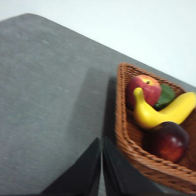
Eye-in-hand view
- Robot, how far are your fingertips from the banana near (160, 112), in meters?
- 0.254 m
